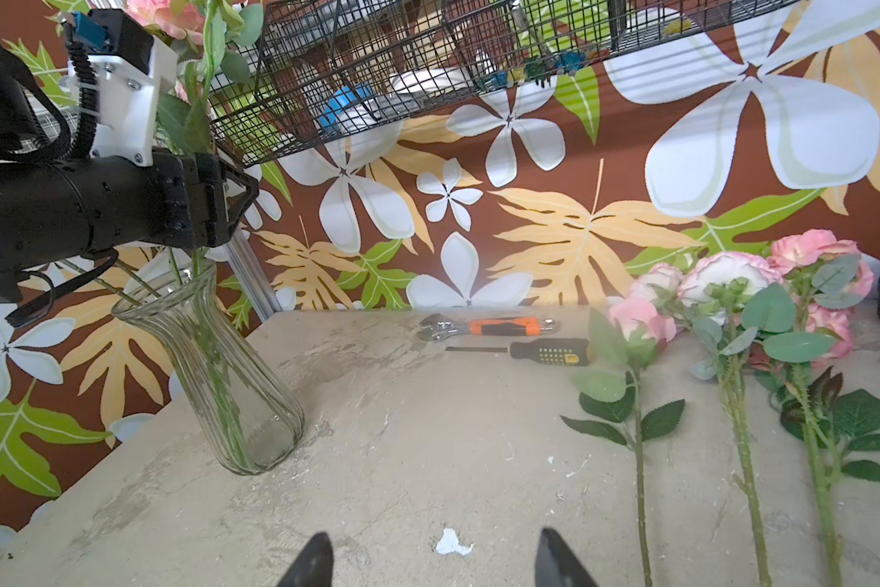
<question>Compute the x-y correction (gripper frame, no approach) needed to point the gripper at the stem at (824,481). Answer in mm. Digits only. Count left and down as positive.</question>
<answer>(-263, 123)</answer>
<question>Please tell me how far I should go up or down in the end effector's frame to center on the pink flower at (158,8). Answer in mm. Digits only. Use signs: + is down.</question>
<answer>-156</answer>
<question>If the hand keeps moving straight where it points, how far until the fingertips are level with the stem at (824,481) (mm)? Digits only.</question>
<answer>138</answer>
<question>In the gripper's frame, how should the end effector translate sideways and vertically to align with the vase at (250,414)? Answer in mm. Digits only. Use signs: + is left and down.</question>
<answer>(201, 195)</answer>
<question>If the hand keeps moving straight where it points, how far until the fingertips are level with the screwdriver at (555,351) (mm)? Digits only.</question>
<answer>326</answer>
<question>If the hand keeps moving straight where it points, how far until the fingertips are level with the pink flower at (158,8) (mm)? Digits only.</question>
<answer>348</answer>
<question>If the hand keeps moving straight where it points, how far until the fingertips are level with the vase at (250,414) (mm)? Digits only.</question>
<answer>291</answer>
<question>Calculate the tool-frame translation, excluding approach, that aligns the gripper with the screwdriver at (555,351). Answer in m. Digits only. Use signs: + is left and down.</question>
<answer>(-0.135, 0.139)</answer>
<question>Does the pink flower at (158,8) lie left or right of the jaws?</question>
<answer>left</answer>
